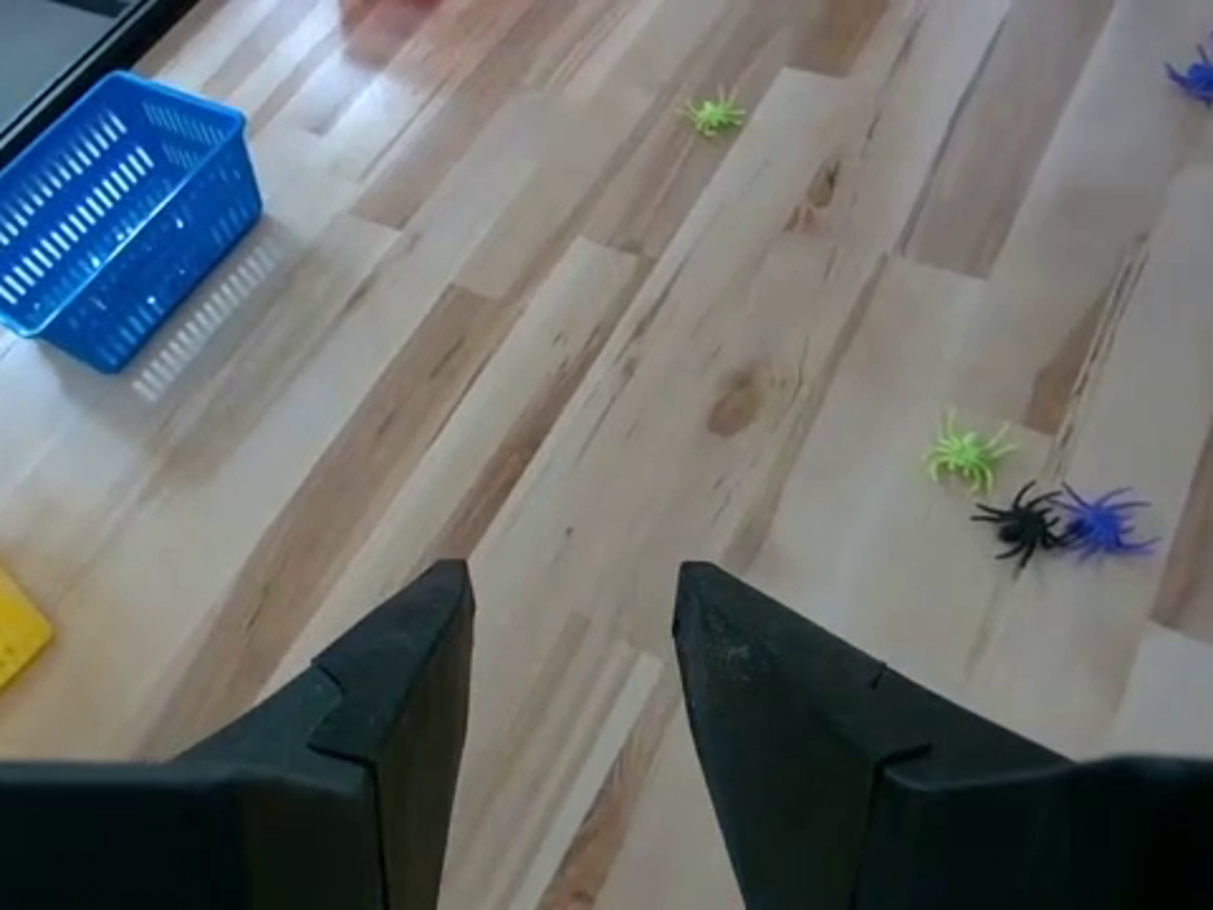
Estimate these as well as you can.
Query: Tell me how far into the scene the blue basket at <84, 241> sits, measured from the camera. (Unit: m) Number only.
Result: 0.466
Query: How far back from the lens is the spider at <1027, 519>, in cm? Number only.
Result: 29.3
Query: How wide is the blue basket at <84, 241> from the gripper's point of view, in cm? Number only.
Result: 16.6
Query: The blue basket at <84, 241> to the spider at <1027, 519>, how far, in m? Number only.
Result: 0.486
